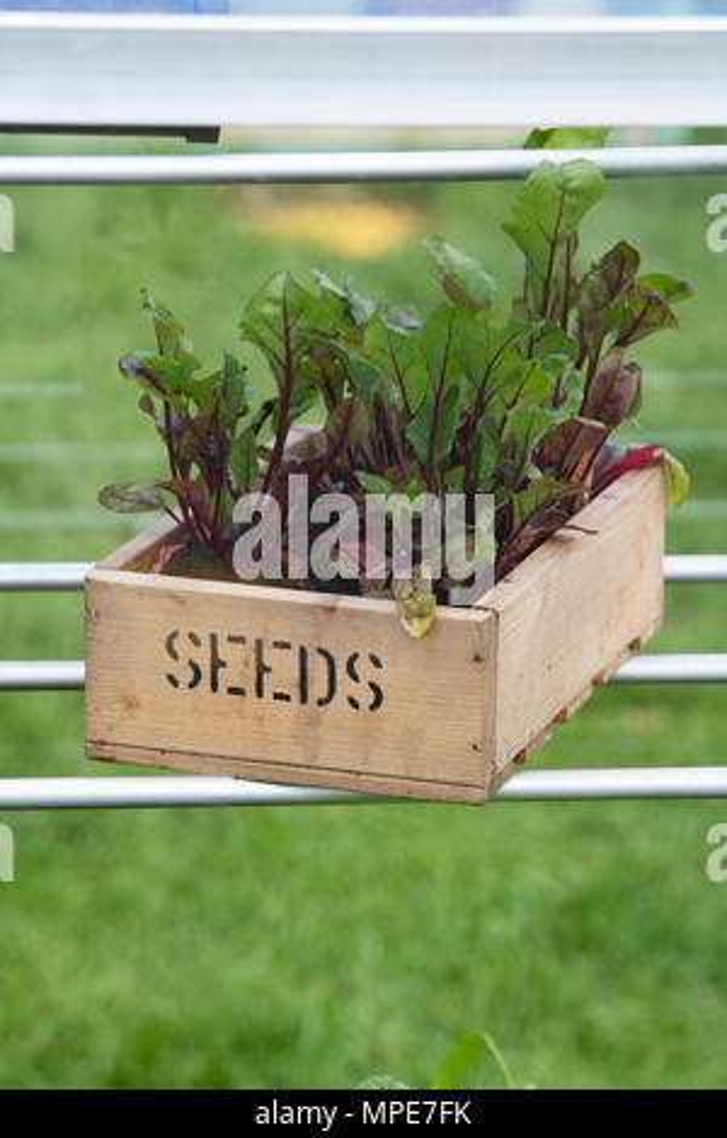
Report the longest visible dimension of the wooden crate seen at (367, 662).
Maybe 0.36 m.
